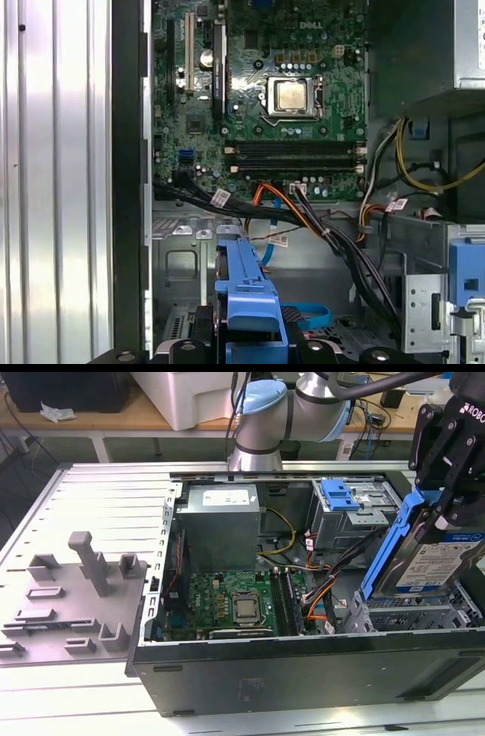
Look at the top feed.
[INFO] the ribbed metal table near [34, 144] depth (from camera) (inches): 16.1
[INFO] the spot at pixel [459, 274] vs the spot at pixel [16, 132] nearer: spot at pixel [459, 274]
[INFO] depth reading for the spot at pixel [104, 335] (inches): 16.3
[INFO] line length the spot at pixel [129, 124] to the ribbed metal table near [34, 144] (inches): 9.1
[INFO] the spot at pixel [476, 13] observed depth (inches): 11.4
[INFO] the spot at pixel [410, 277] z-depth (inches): 11.0
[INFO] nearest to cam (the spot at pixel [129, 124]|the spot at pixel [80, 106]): spot at pixel [129, 124]
